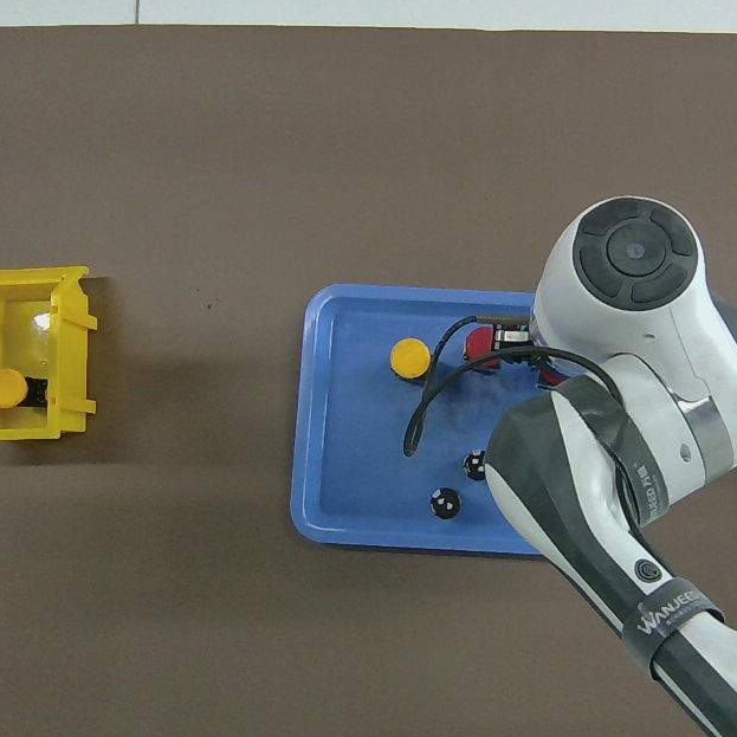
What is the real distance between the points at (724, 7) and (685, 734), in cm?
77.7
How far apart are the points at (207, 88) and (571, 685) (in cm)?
74.0
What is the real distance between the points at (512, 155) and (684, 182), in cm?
18.8
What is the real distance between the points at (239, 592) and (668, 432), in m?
0.547
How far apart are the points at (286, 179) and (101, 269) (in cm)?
21.8
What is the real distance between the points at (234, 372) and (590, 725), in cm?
51.3
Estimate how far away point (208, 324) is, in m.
0.869
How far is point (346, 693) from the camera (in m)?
0.819
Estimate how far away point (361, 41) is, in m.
0.890
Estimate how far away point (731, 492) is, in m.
0.841
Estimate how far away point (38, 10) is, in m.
0.909
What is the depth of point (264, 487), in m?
0.844
